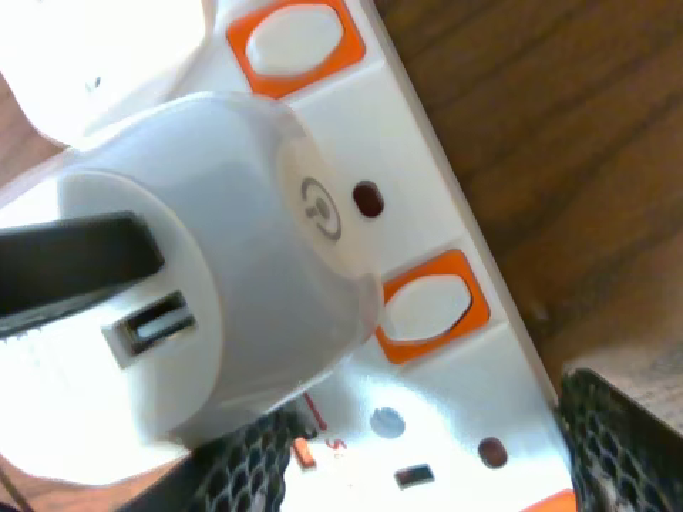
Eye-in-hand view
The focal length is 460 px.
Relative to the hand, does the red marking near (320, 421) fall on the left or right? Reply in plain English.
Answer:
To bring the tool in line with the red marking near (320, 421), nudge it left.
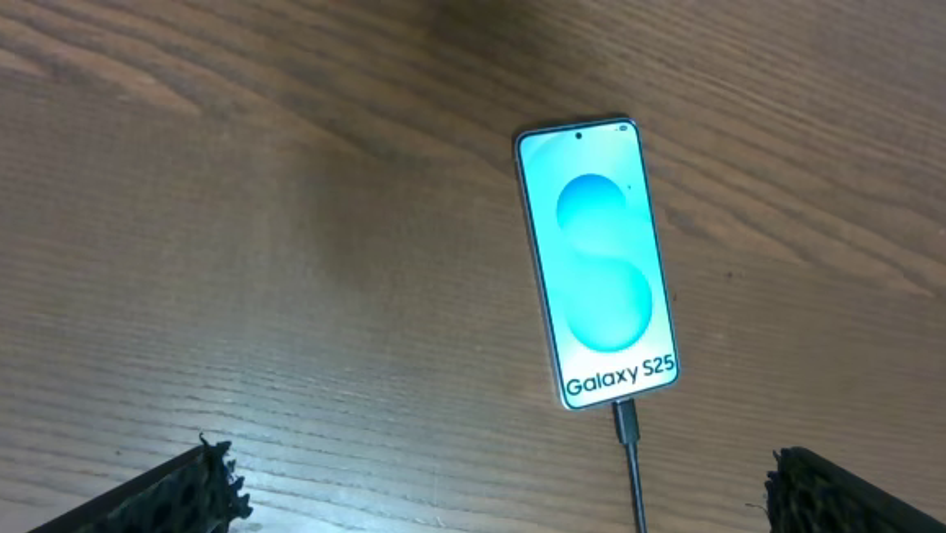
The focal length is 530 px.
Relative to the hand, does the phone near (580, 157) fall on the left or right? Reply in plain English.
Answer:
To bring the tool in line with the phone near (580, 157), nudge it right.
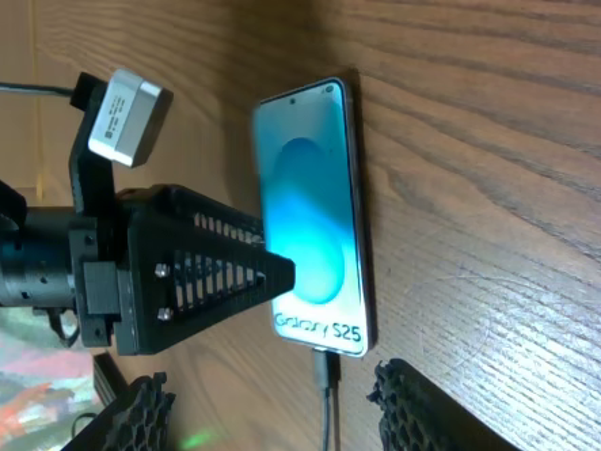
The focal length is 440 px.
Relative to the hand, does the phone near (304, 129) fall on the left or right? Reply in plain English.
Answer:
To bring the tool in line with the phone near (304, 129), nudge it right.
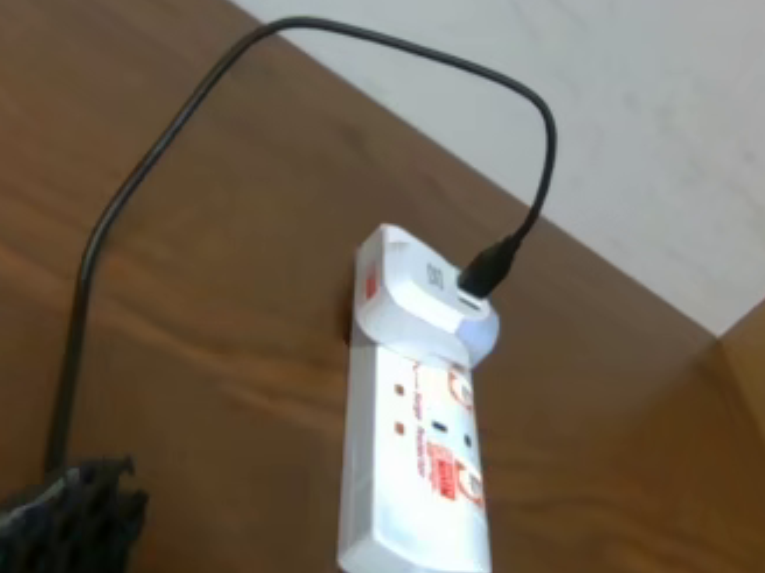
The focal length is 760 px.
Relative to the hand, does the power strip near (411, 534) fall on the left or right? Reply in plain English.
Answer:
To bring the tool in line with the power strip near (411, 534), nudge it left.
